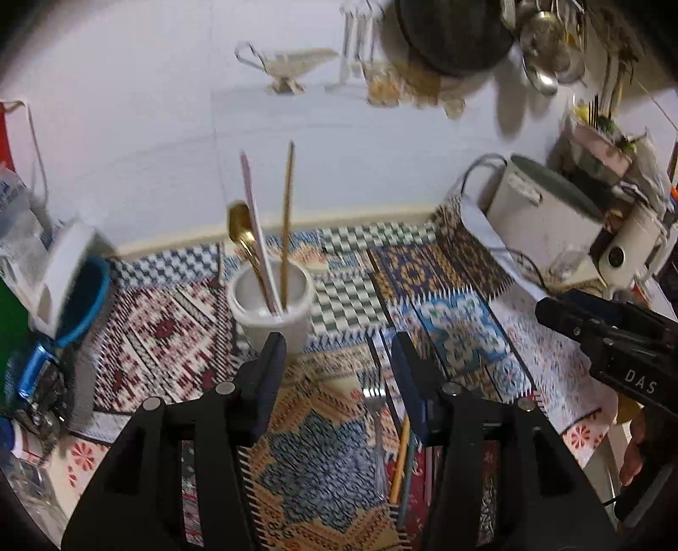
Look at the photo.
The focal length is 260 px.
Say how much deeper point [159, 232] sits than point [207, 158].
0.051 m
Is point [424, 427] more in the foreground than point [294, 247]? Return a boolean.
True
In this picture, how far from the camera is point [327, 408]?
0.264 m
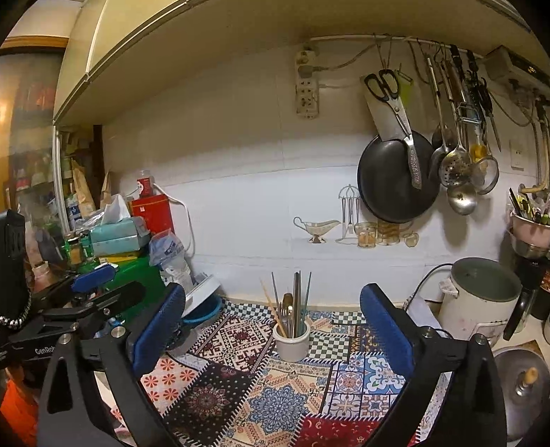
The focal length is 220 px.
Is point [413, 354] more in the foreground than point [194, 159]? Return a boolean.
True
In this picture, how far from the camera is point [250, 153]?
0.606 m
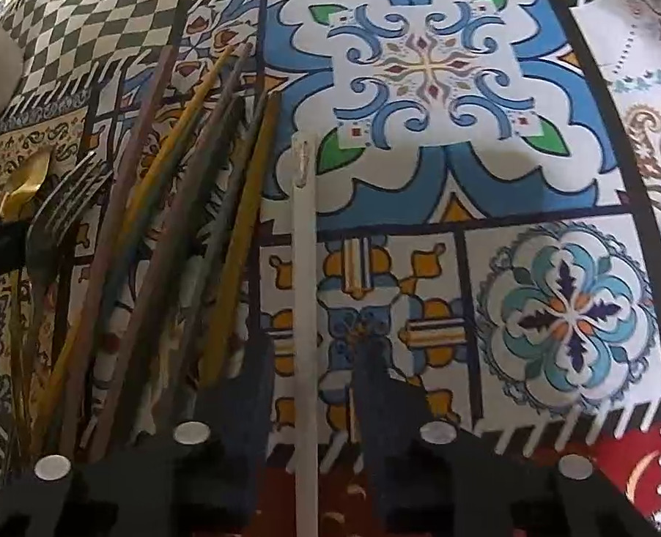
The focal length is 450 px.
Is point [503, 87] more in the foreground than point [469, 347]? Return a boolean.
False
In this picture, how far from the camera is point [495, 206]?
0.141 m
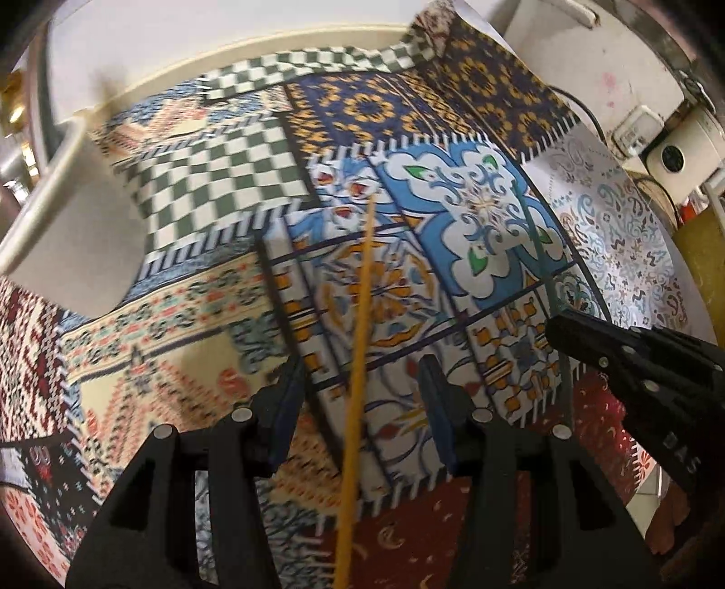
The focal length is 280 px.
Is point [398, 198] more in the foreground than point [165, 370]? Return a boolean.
False
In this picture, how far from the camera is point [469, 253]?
0.159 m
